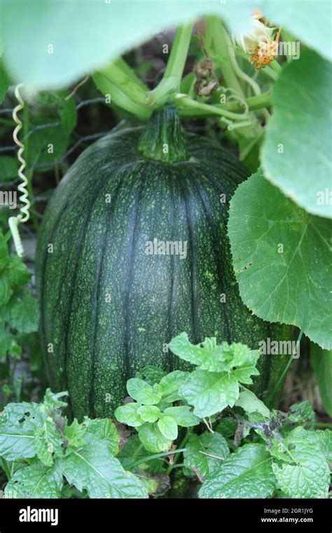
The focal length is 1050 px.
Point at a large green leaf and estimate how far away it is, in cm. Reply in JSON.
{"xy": [101, 473], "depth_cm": 91.5}
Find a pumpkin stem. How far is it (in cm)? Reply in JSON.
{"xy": [163, 137], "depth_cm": 108.8}
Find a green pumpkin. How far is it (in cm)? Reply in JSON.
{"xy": [140, 262], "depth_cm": 102.8}
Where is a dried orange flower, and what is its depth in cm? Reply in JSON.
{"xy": [260, 41], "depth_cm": 101.4}
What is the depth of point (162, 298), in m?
1.027
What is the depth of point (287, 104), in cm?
82.8
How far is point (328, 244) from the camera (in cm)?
101.0
